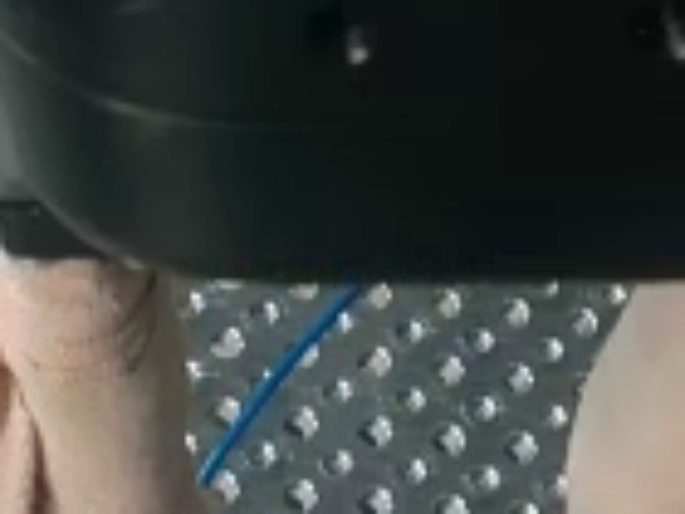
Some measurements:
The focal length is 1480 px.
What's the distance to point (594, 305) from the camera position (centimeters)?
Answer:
41.9 cm.
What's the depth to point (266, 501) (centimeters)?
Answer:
36.4 cm.
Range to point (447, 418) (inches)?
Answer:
15.3 in.
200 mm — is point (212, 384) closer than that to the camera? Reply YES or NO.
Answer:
NO.
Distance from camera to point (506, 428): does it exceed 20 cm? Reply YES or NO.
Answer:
YES.
